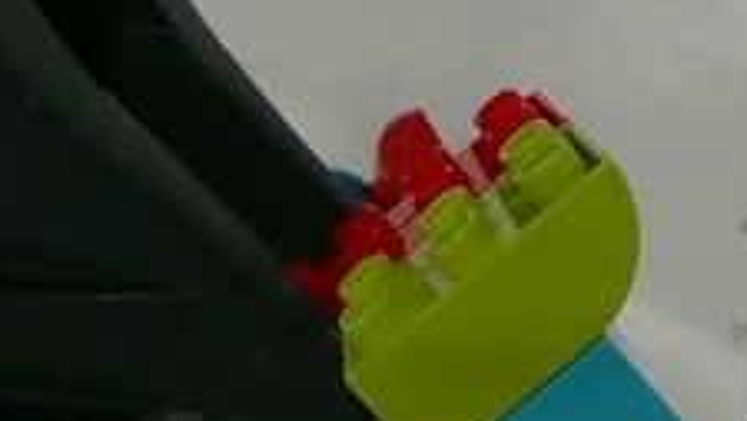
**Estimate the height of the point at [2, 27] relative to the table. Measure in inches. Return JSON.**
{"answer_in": 7.4}

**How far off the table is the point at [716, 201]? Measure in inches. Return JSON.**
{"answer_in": 0.0}

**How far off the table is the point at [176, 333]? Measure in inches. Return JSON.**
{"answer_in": 5.9}

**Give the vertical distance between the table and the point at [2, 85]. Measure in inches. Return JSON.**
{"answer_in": 7.2}

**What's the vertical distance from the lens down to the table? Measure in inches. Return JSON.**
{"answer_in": 10.9}

